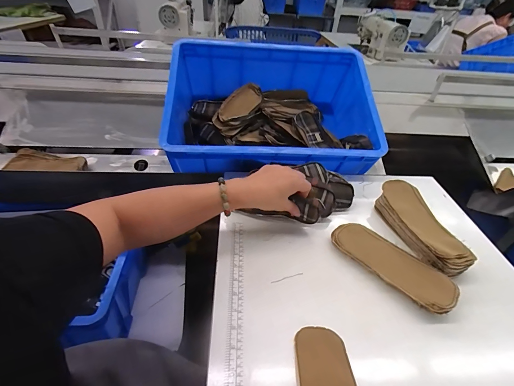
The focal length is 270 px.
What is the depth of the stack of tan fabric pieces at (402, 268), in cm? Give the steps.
Edges: (334, 228), (456, 304)
Real span ≈ 24.8 cm
Span in pixels = √((456 - 334)² + (304 - 228)²) = 144 px
Distance = focal length × real span / span in pixels = 270 × 24.8 / 144 = 46.5 cm
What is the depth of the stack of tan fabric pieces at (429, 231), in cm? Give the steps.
Edges: (383, 183), (461, 273)
Real span ≈ 23.0 cm
Span in pixels = √((461 - 383)² + (273 - 183)²) = 119 px
Distance = focal length × real span / span in pixels = 270 × 23.0 / 119 = 52.2 cm
